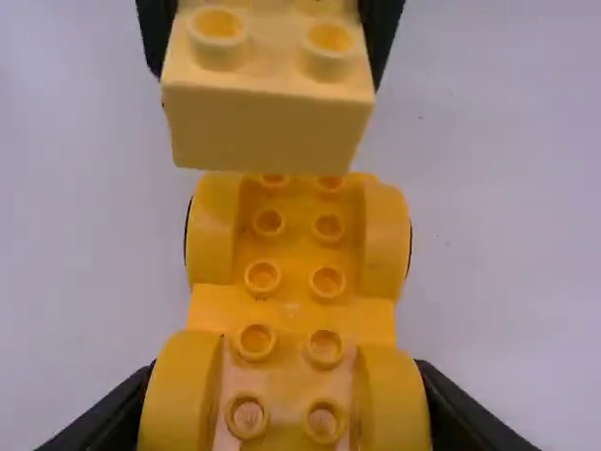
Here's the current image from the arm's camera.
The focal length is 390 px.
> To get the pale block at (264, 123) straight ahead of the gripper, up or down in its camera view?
Up
